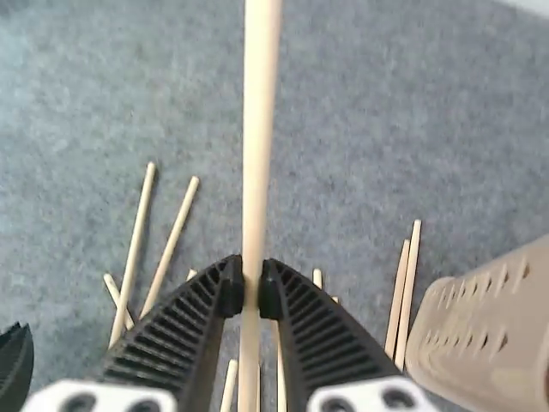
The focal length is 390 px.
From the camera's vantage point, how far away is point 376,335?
0.25 m

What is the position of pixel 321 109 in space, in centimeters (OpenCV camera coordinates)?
(3.0, -7.6, 30.5)

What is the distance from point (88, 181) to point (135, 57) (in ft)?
0.38

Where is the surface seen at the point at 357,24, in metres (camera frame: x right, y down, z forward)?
(0.062, -0.153, 0.328)

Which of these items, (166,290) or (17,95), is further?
(17,95)

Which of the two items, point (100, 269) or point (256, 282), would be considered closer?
point (256, 282)

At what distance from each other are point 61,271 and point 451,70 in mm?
332

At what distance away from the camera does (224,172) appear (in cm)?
29.3

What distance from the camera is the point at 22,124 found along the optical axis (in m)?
0.32

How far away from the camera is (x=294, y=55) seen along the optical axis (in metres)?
0.32

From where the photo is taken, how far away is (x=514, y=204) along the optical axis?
0.885 ft

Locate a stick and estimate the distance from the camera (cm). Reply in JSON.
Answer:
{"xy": [260, 130], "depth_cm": 10.6}

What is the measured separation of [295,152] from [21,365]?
0.703ft

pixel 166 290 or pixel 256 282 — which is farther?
pixel 166 290

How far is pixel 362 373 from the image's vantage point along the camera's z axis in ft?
0.28

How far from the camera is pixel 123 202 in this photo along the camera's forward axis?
0.956 feet

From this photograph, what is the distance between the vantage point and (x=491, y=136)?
0.944 ft

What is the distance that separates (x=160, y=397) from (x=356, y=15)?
336 mm
